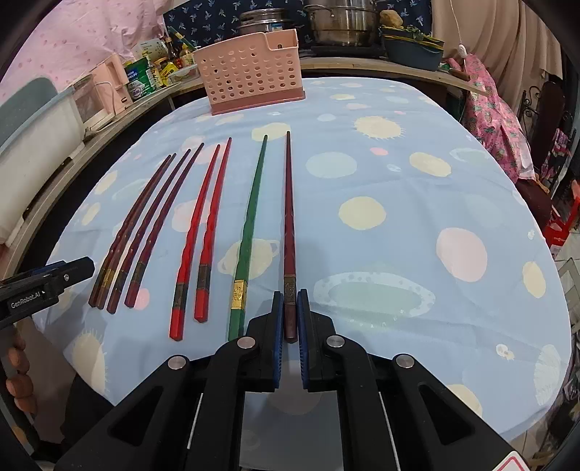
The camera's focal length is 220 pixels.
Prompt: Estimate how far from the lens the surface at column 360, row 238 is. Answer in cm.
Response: Around 14.8 cm.

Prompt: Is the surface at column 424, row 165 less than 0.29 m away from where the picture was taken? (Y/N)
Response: Y.

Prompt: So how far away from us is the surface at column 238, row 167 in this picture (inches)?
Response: Around 8.8 in.

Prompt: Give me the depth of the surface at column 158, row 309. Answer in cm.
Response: Around 13.5 cm.

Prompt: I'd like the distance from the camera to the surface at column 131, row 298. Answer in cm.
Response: Around 14.2 cm.

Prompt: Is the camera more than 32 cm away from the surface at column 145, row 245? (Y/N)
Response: N.

